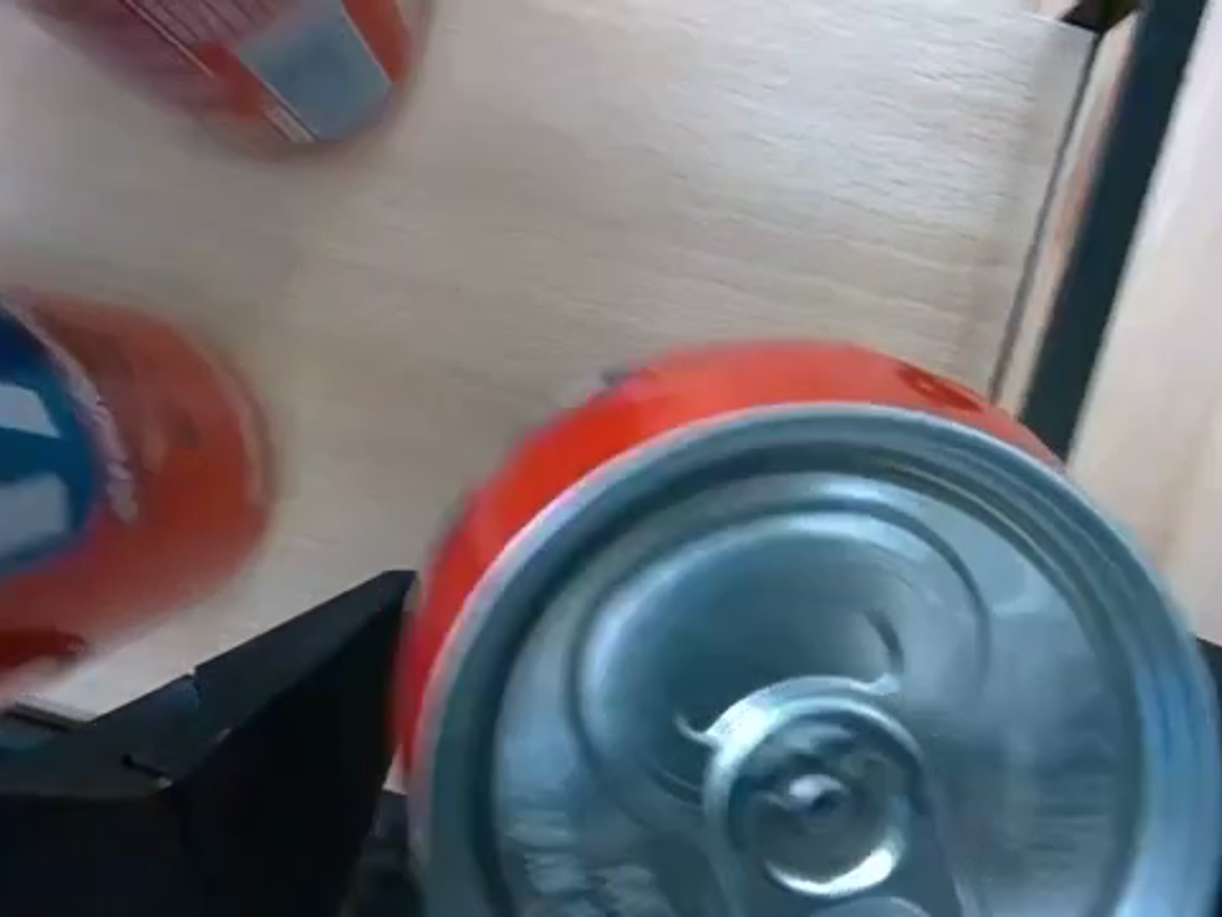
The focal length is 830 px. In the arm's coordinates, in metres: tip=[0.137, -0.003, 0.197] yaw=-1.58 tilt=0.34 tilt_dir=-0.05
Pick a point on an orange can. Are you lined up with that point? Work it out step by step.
Orange can: pixel (803, 635)
Going straight down, the gripper lands at: (707, 609)
Error right in the picture ≈ 0.004 m
Error up in the picture ≈ 0.005 m (measured parallel to the ground, though from here the point appears below the landing spot)
Picture right, in the arm's axes = (cos(yaw), sin(yaw)) = (cos(-1.58), sin(-1.58)) = (-0.009, -1.000)
Picture up, in the arm's axes = (-sin(yaw), cos(yaw)) = (1.000, -0.009)
Move = error right · picture right + error up · picture up = 0.004 · (-0.009, -1.000) + 0.005 · (1.000, -0.009) = (0.005, -0.004) m
Goal = tip + move = (0.137, -0.003) + (0.005, -0.004) = (0.142, -0.007) m
Distance to move = √(0.005² + (-0.004)²) = 0.006 m
Lined up (within 0.02 m)? 0.006 < 0.02, so yes
